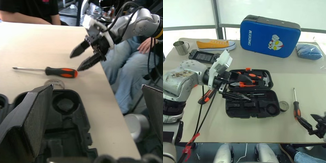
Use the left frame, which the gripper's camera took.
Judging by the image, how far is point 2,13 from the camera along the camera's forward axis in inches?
33.90

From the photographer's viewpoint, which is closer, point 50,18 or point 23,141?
point 23,141

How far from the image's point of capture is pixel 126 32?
0.35 meters

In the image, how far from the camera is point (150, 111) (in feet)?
0.30

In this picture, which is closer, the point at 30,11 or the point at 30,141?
the point at 30,141

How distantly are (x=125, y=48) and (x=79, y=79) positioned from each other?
26.09 inches

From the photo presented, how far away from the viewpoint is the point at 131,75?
2.865ft

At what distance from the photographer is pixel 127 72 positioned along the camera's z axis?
887 millimetres

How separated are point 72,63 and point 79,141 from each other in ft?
0.85

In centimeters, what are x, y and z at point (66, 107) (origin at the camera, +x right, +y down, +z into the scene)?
(-3.3, 5.6, 29.1)

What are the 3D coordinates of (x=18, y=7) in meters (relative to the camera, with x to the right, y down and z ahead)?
(-0.406, -0.476, 0.872)

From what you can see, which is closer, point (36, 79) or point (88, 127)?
point (88, 127)

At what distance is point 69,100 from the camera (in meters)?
0.31

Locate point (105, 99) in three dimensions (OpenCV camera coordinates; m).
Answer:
(0.061, 0.047, 0.343)

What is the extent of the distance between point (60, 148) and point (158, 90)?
193 millimetres

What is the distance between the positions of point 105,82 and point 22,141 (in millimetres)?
342

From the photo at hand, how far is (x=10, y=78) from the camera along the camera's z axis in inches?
14.46

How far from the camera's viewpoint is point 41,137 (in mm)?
79

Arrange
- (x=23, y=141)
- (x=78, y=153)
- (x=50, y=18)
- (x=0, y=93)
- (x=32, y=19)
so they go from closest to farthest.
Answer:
1. (x=23, y=141)
2. (x=78, y=153)
3. (x=0, y=93)
4. (x=32, y=19)
5. (x=50, y=18)

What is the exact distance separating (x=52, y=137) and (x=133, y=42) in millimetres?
884

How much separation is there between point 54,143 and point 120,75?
787mm

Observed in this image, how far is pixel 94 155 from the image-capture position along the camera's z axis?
0.21 meters

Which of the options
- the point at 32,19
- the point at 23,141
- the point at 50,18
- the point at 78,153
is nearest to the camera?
the point at 23,141
